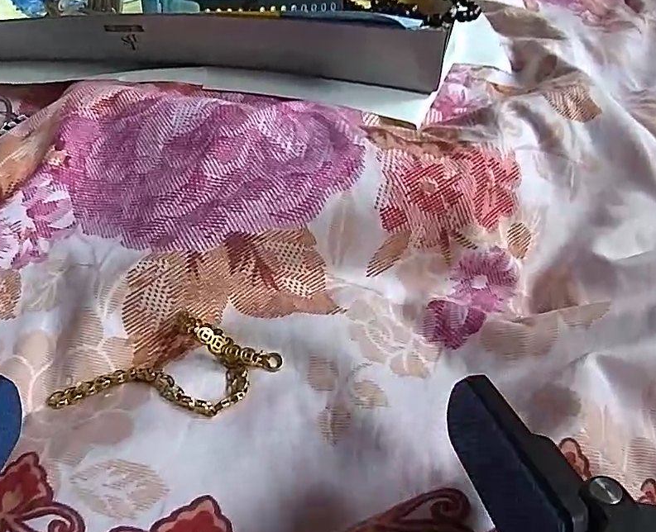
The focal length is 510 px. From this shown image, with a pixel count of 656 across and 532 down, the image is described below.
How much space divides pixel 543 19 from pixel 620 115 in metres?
0.139

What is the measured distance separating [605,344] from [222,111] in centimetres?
16.7

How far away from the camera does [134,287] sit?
0.162 metres

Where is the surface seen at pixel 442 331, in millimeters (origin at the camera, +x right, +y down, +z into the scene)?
(40, 23, 172)

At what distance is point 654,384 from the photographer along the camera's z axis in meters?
0.141

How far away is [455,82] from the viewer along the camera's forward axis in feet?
0.846

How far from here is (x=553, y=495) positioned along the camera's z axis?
72 millimetres

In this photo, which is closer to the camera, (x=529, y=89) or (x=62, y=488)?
(x=62, y=488)

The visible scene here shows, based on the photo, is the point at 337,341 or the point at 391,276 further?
the point at 391,276

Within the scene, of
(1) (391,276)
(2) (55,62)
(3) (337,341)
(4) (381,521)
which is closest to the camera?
(4) (381,521)

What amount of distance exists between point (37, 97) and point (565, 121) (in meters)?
0.295

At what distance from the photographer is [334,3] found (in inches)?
9.91

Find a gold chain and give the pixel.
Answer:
(232,350)

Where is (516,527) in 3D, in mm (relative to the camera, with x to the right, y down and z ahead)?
(36, 47, 80)

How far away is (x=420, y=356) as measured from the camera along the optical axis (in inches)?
6.47

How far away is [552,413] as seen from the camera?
132 millimetres

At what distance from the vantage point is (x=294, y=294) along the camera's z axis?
0.174 m

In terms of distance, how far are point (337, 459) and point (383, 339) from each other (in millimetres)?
45
